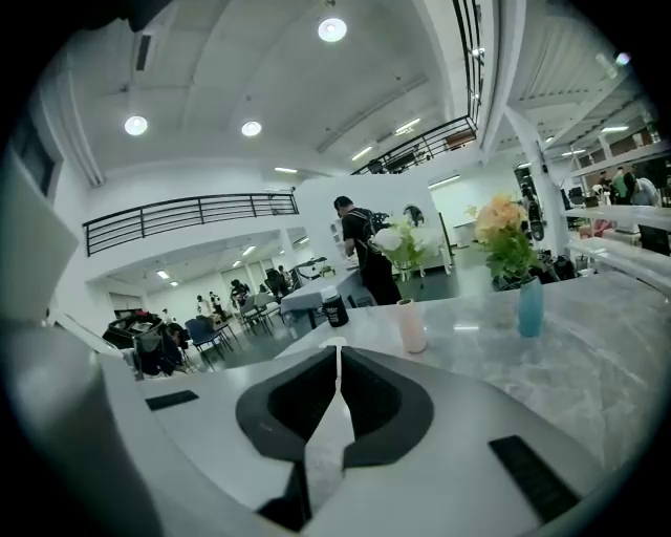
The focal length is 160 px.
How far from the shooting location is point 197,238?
290.9 centimetres

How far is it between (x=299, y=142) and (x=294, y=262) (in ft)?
14.740

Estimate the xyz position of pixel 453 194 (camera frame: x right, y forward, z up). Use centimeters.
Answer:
(341.4, 386.2, 227.0)

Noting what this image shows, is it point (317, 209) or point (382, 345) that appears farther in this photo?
point (317, 209)

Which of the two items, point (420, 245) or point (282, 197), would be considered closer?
point (420, 245)

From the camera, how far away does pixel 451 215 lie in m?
4.049

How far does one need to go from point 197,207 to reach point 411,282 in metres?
5.233

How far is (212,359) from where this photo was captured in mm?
2255

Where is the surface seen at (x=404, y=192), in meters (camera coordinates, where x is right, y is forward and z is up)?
(1.413, 3.095, 1.694)

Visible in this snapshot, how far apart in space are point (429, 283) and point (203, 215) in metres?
5.182

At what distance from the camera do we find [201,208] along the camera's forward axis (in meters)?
3.042

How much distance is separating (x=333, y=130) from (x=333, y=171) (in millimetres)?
1599

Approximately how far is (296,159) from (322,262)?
13.273ft

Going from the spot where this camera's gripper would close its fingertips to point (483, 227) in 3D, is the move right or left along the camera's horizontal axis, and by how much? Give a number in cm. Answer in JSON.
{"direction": "right", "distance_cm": 29.0}

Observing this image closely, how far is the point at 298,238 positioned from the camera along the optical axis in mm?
5253

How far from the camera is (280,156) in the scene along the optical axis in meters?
4.622

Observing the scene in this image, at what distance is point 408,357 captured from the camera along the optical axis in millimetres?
324

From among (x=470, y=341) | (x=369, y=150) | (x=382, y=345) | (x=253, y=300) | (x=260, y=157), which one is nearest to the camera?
(x=470, y=341)

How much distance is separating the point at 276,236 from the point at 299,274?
1.745 m

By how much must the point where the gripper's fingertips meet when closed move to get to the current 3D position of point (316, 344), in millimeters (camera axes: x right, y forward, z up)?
(-74, 420, -209)

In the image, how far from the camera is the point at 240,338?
3047 millimetres

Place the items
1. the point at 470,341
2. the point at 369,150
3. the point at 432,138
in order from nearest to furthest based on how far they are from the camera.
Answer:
the point at 470,341 < the point at 432,138 < the point at 369,150

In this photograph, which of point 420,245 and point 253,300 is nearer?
point 420,245

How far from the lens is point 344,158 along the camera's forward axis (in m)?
5.539

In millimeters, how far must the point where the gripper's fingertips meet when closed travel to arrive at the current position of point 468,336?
380

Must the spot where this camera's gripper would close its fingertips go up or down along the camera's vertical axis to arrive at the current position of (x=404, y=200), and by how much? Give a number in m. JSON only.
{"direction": "up", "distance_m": 1.562}

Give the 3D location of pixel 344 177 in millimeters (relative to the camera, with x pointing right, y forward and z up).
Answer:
(138, 3714, 2374)
